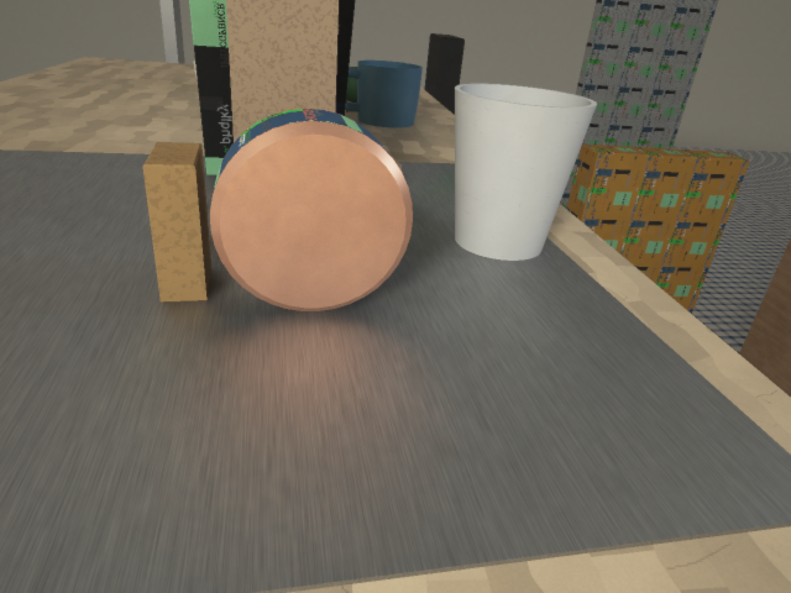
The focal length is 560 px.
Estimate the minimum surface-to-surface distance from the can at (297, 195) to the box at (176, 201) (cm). 0.5
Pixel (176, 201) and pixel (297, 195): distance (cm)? 5.2
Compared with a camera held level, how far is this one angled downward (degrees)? 28
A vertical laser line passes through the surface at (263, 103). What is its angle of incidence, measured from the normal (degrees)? 90
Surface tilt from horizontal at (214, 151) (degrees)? 73
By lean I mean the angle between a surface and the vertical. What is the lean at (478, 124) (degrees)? 8
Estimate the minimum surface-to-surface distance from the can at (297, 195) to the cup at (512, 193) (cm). 6.1
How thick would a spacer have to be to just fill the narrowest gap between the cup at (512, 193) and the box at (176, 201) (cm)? 13.5
